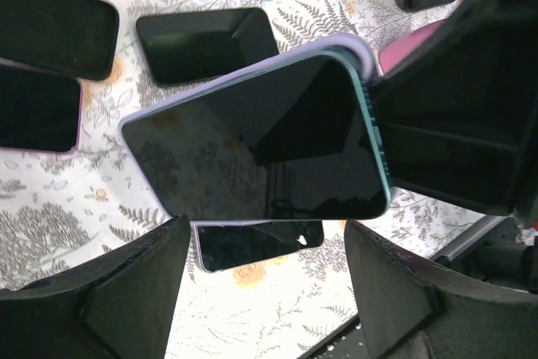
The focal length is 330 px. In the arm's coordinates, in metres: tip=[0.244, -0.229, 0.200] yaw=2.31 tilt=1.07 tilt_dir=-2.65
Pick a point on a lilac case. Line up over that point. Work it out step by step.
Lilac case: at (344, 40)
Where the gripper would land: (245, 228)
Offset right in the image: about 0.008 m
Offset up in the image: about 0.066 m
Image right, in the arm's axes = (cos(yaw), sin(yaw)) = (cos(2.31), sin(2.31)) = (-0.674, 0.739)
Image up, in the arm's axes = (-sin(yaw), cos(yaw)) = (-0.739, -0.674)
Move = offset right * image right + offset up * image up = 0.008 * (-0.674, 0.739) + 0.066 * (-0.739, -0.674) = (-0.054, -0.039) m
Target = tip + move = (0.244, -0.229) + (-0.054, -0.039) = (0.190, -0.268) m
Length of the move = sqrt((-0.054)^2 + (-0.039)^2) = 0.067 m
Lined up before moving (within 0.02 m)? 0.067 >= 0.02, so no
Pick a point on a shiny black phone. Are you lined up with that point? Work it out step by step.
Shiny black phone: at (12, 106)
Where the gripper would land: (245, 228)
Offset right in the image: about -0.146 m
Offset up in the image: about 0.098 m
Image right, in the arm's axes = (cos(yaw), sin(yaw)) = (cos(2.31), sin(2.31)) = (-0.674, 0.739)
Image up, in the arm's axes = (-sin(yaw), cos(yaw)) = (-0.739, -0.674)
Move = offset right * image right + offset up * image up = -0.146 * (-0.674, 0.739) + 0.098 * (-0.739, -0.674) = (0.026, -0.174) m
Target = tip + move = (0.244, -0.229) + (0.026, -0.174) = (0.270, -0.403) m
Length of the move = sqrt(0.026^2 + (-0.174)^2) = 0.176 m
Lined up (within 0.02 m)? 0.176 >= 0.02, so no
